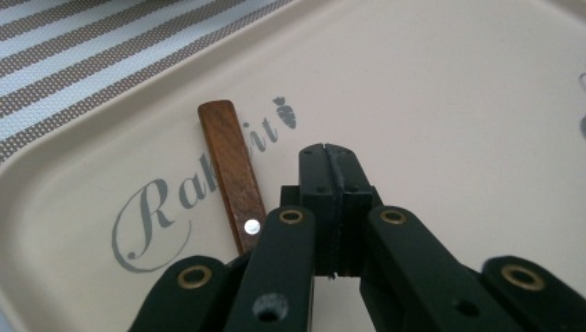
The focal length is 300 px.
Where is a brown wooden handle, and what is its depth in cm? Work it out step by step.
Pixel: (220, 125)
Edge pixels: (218, 179), (252, 169)
Size in the image = √((252 - 218)² + (179 - 169)²) = 35 px
Actual size ≈ 1.5 cm
Distance from the camera = focal length × actual size / size in the image = 300 × 1.5 / 35 = 12.9 cm
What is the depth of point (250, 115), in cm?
14.9
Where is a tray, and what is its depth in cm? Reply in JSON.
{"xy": [434, 85], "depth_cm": 18.0}
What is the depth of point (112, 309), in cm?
10.3
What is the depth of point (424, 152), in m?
0.155
